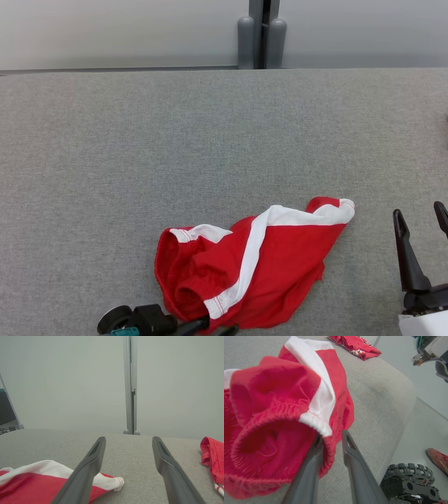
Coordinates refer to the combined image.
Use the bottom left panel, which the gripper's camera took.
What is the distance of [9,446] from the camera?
0.413 metres

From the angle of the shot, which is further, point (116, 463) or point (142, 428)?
point (142, 428)

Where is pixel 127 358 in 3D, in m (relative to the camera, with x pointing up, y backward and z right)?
(0.330, -0.634, 0.083)

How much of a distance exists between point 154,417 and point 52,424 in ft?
2.615

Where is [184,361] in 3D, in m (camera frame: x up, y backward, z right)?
(0.284, -0.533, 0.349)

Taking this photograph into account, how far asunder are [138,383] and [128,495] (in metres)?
0.581

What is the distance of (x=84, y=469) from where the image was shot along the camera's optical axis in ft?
0.236

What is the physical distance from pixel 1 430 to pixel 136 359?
6.155 feet

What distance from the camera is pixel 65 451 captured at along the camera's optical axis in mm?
343

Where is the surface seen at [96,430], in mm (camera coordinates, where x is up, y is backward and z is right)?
(-76, -858, -108)

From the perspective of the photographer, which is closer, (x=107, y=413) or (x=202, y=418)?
(x=202, y=418)

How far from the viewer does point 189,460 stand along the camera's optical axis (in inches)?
10.01

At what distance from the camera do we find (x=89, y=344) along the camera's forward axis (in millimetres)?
675

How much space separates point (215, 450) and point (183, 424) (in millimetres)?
454

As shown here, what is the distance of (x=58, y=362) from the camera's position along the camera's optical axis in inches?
30.57

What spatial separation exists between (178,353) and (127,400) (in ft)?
1.143

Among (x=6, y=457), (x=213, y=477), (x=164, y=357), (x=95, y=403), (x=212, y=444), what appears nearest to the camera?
(x=213, y=477)

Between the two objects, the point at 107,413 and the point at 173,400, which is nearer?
the point at 173,400

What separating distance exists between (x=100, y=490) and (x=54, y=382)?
2.736ft

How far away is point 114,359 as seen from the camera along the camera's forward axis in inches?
25.92

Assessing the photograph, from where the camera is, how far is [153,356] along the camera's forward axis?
576 millimetres

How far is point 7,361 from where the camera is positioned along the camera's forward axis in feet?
2.946

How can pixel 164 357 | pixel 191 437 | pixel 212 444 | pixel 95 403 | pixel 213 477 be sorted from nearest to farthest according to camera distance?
pixel 213 477
pixel 212 444
pixel 164 357
pixel 191 437
pixel 95 403
